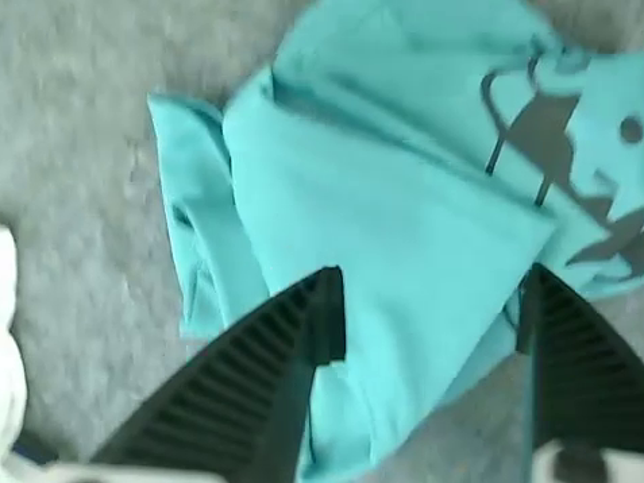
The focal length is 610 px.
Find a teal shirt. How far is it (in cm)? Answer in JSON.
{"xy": [408, 199], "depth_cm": 21.4}
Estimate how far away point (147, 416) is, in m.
0.09
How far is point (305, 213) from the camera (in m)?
0.22
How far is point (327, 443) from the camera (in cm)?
24.2
